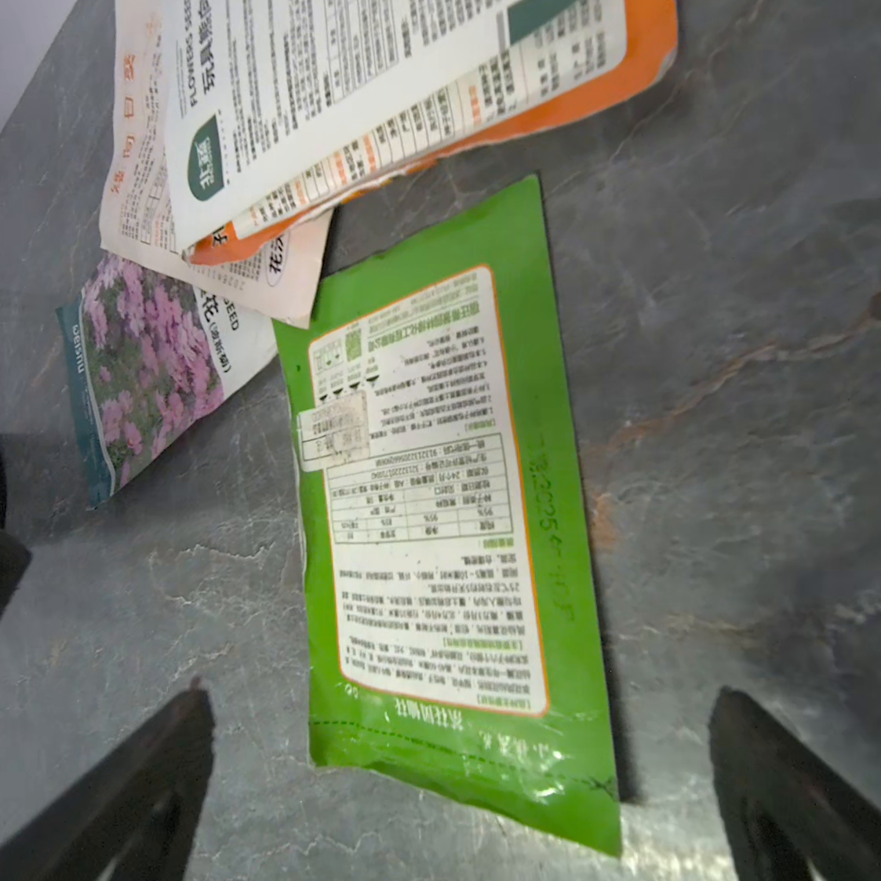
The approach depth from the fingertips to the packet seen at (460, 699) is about 35mm.
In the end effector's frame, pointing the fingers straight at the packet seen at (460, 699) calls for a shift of 1mm right and 38mm down.
